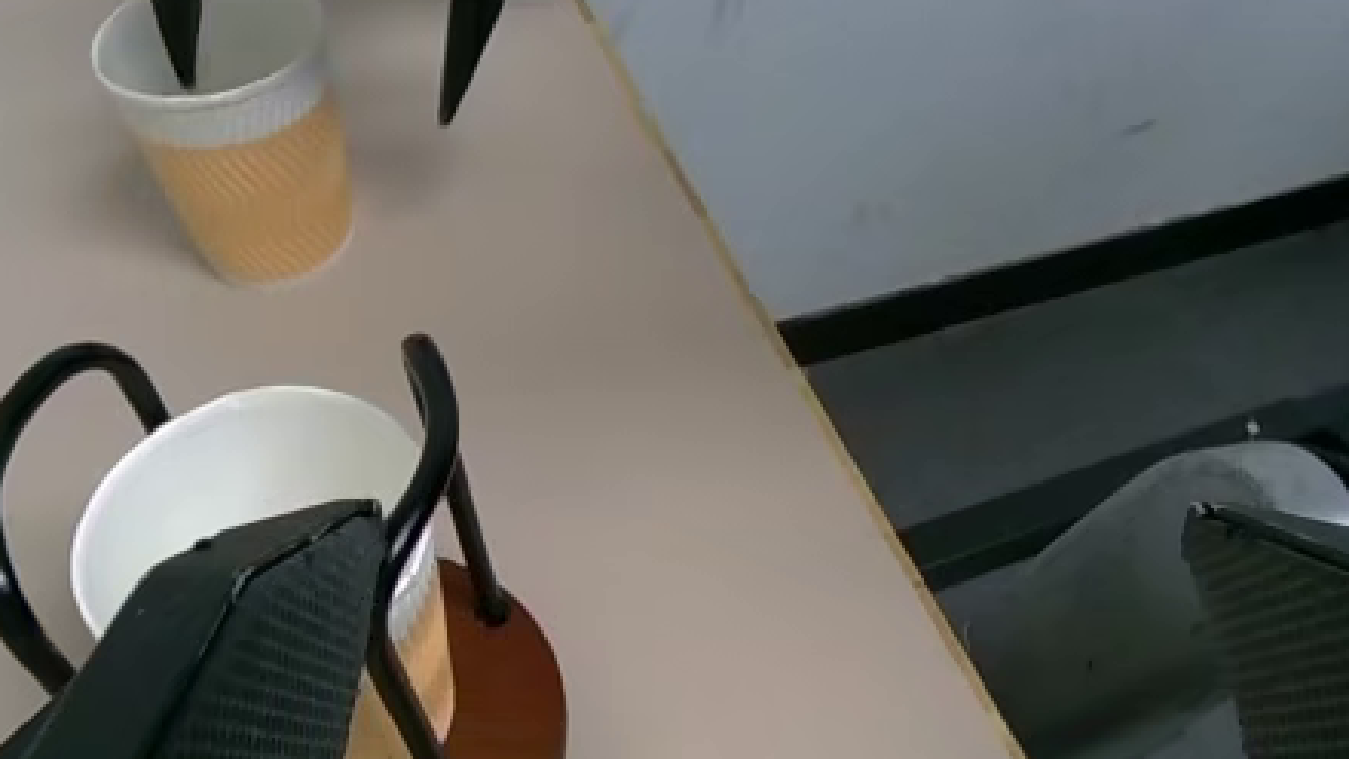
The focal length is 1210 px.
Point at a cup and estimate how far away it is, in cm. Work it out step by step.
Position in the image: (246, 151)
Edge pixels: (140, 145), (333, 113)
Size in the image = √((333 − 140)² + (145 − 113)²) = 196 px
Physical size ≈ 5.8 cm
Distance from the camera = focal length × physical size / size in the image = 1210 × 5.8 / 196 = 35.8 cm
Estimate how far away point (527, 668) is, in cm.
31.4
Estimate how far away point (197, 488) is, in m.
0.261
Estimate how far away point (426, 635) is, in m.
0.250
